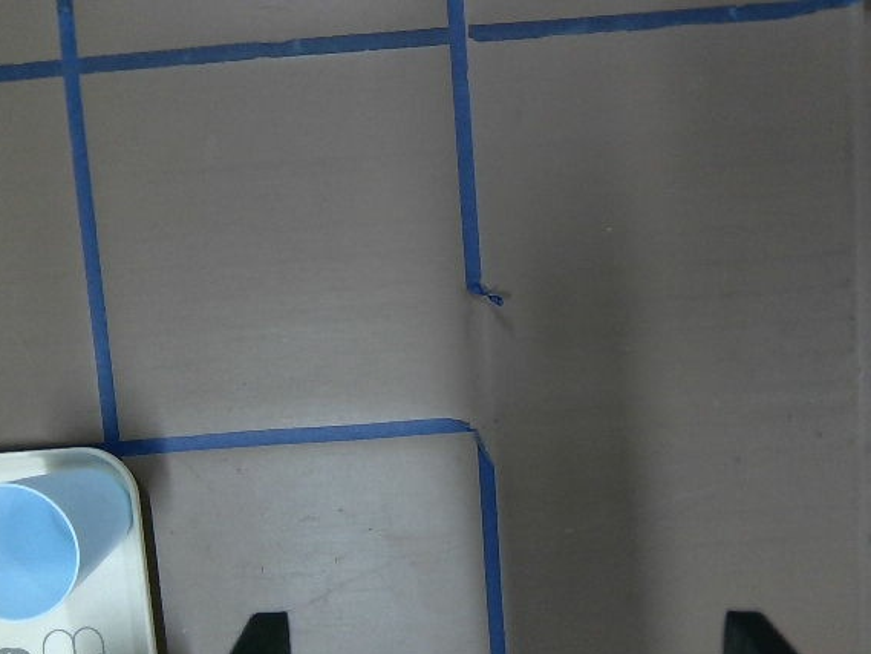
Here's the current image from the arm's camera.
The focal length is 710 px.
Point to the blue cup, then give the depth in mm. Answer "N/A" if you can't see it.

column 20, row 552, 436 millimetres

